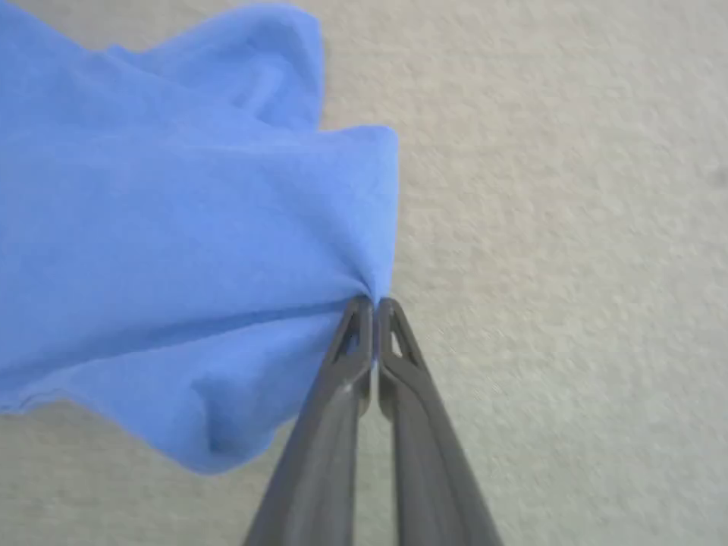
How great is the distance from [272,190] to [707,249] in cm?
17.9

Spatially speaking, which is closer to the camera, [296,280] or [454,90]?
[296,280]

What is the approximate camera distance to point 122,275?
0.124 m

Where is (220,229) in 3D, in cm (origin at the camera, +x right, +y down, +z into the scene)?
(-4.9, -1.5, 12.7)

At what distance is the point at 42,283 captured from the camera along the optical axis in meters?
0.123

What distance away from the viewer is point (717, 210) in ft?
0.528

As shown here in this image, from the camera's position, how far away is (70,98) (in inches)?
5.45

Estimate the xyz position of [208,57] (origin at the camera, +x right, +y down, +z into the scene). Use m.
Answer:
(-0.063, -0.087, 0.148)

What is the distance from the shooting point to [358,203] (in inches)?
4.89

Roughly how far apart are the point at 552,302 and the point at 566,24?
141 mm

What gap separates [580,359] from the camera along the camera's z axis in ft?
0.459

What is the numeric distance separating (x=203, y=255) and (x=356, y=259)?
0.170 ft

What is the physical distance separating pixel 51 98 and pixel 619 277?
234 mm

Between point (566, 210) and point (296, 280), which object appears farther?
point (566, 210)

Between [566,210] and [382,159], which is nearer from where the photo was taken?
[382,159]

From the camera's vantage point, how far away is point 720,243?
6.18 inches

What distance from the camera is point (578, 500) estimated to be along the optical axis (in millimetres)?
129

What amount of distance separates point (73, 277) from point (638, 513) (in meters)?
0.213

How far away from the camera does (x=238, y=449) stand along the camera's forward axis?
0.119 m

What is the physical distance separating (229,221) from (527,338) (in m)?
0.116

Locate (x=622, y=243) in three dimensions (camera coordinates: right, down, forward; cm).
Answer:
(10.6, -1.2, 15.3)
